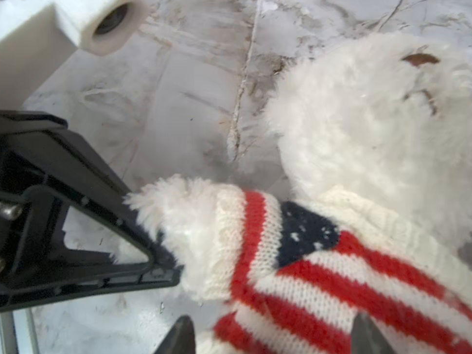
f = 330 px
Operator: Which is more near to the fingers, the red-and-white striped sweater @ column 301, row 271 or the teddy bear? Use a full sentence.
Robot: The fingertips lie closer to one of the red-and-white striped sweater and the teddy bear: the red-and-white striped sweater.
